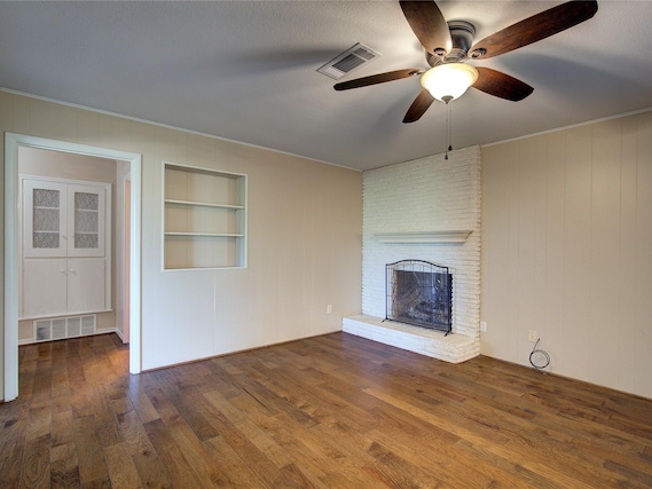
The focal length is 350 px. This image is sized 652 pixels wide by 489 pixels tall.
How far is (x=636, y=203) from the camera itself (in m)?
3.03

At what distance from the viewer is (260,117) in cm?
320

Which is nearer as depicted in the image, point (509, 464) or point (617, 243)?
point (509, 464)

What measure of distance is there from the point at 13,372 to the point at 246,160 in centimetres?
285

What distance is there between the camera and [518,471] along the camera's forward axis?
1973mm

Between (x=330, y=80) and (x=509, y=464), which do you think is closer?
(x=509, y=464)

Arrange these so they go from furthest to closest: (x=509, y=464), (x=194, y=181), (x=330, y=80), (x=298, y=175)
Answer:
(x=298, y=175) → (x=194, y=181) → (x=330, y=80) → (x=509, y=464)

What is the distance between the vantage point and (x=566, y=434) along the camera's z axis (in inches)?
93.0

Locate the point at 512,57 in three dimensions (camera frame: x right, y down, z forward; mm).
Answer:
(1147, -1149, 2184)

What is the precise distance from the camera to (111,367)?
3.53 metres

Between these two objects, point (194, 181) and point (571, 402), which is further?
point (194, 181)

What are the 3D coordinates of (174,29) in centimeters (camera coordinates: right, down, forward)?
(-83, -118, 191)

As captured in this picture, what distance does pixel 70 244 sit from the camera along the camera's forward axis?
15.1ft

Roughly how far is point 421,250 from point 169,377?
323cm

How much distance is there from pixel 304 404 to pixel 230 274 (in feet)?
5.77

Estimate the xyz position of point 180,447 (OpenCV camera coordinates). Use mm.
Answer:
(-900, 1252, 2154)

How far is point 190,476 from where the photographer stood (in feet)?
6.18

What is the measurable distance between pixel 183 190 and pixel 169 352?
1689 mm

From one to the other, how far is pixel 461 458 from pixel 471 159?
10.1 feet

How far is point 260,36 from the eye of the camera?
6.48 ft

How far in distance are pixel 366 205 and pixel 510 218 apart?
6.84 feet

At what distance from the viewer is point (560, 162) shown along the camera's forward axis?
135 inches

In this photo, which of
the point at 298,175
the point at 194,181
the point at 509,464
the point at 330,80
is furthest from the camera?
the point at 298,175
